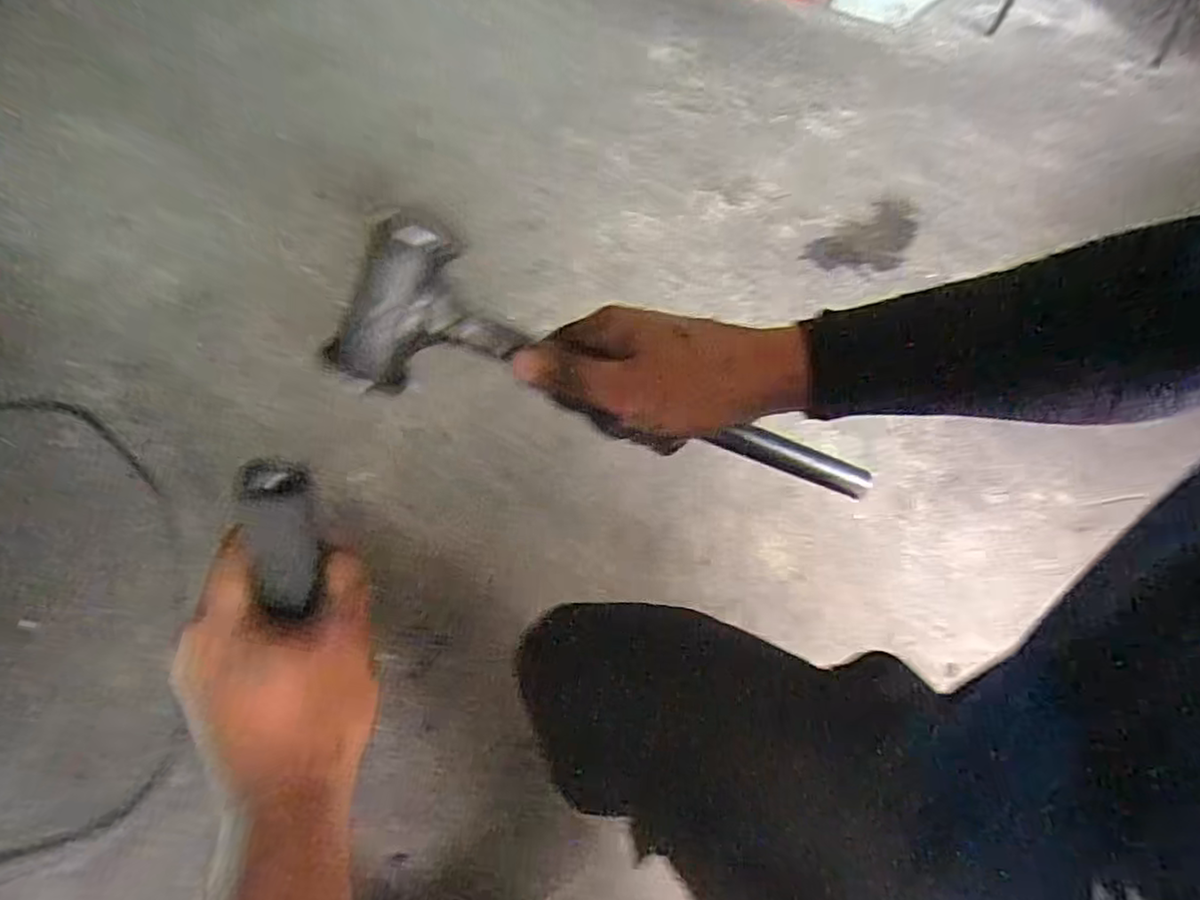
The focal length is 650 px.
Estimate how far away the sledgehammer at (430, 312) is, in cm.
37.8
